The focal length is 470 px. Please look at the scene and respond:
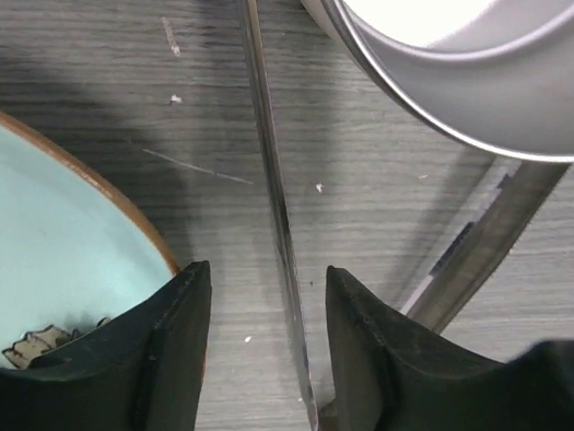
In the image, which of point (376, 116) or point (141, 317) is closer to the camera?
point (141, 317)

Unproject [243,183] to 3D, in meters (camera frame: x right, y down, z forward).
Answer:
(-0.015, -0.011, 0.159)

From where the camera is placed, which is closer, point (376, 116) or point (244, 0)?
point (244, 0)

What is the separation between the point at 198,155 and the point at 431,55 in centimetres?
7.7

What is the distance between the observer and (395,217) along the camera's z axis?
0.17 metres

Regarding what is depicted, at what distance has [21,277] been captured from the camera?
0.16 metres

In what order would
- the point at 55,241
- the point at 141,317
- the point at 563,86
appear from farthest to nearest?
1. the point at 55,241
2. the point at 563,86
3. the point at 141,317

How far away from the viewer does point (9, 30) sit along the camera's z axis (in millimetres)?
128

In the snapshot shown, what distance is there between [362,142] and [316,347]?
0.301 ft

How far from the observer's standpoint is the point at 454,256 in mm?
184

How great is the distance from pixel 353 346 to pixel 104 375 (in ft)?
0.18

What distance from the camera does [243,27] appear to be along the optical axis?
0.444ft

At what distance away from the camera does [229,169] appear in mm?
156

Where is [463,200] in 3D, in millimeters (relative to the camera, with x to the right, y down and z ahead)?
(64, -5, 173)

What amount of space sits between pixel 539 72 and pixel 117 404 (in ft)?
0.44

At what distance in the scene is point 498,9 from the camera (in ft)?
0.45

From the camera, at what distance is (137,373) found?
0.07m

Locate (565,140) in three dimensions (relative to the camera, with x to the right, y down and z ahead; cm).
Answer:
(5.6, -1.5, 9.6)

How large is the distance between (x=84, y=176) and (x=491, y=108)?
0.10m

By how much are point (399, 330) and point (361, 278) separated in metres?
0.09

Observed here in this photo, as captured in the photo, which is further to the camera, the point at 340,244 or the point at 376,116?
the point at 340,244

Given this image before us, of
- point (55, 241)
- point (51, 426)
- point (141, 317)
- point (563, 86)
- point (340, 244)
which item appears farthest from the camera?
point (340, 244)

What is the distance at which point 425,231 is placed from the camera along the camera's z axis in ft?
0.58
